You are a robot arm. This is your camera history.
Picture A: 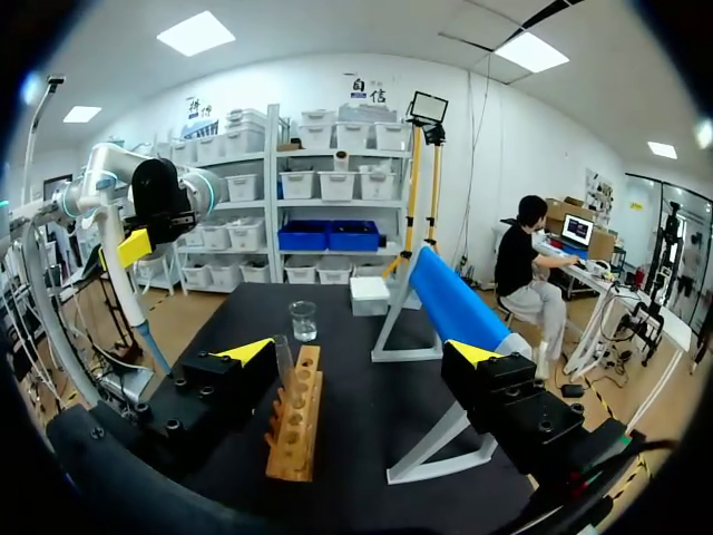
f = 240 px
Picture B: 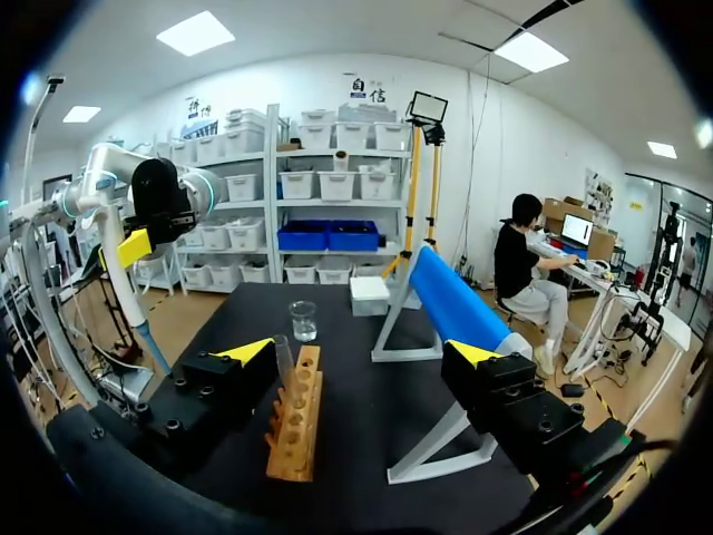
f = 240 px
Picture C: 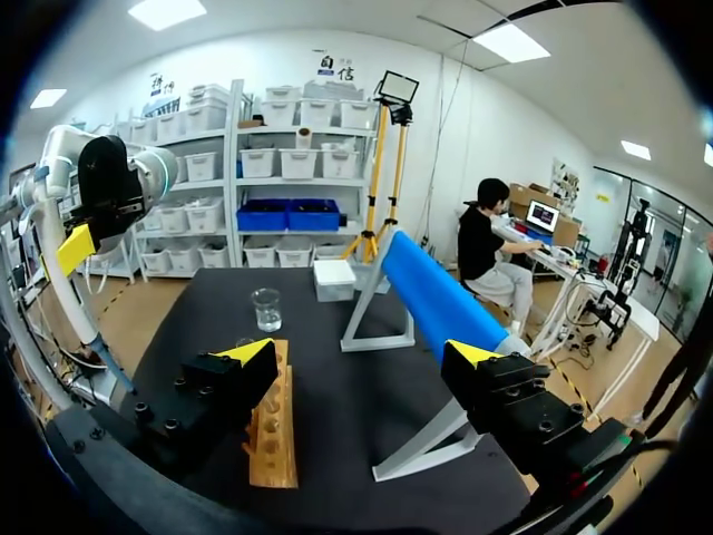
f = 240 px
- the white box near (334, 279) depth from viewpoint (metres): 0.63
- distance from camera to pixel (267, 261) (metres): 1.99
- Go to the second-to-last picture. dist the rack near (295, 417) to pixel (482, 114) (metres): 3.03
